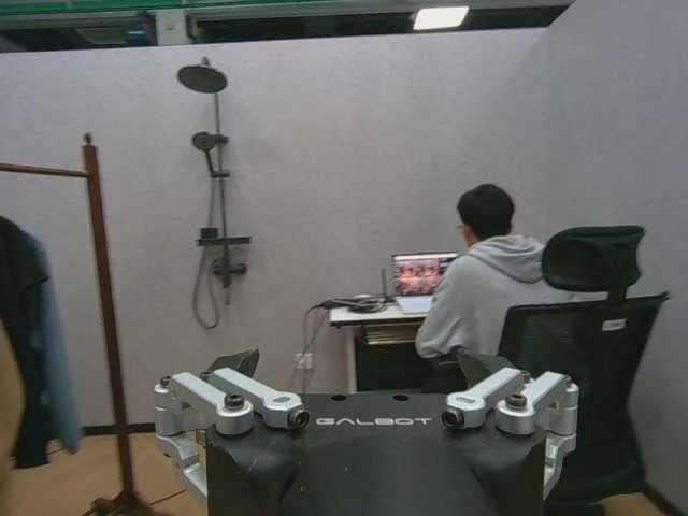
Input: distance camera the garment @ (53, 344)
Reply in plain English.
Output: The depth of the garment @ (53, 344) is 1157 mm.
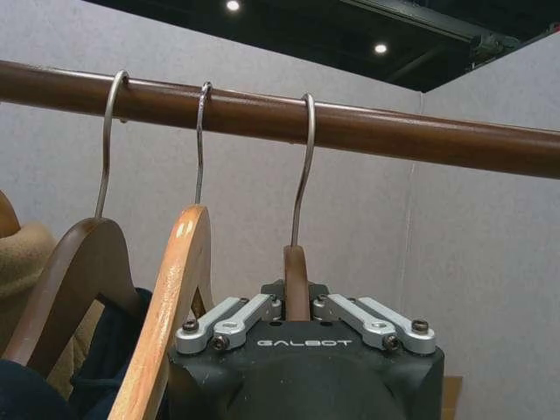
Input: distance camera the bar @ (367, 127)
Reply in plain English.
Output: The depth of the bar @ (367, 127) is 183 mm.
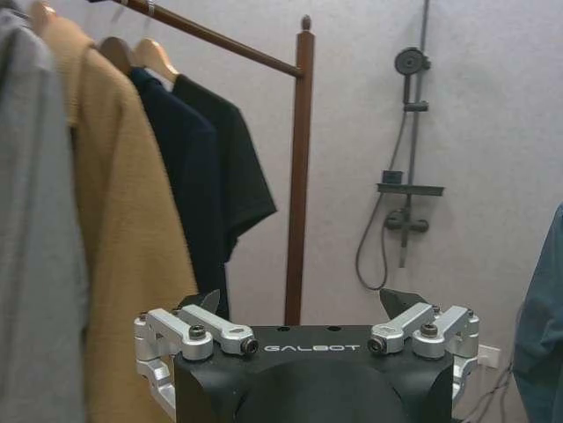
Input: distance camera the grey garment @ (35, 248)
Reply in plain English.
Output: The depth of the grey garment @ (35, 248) is 300 mm.
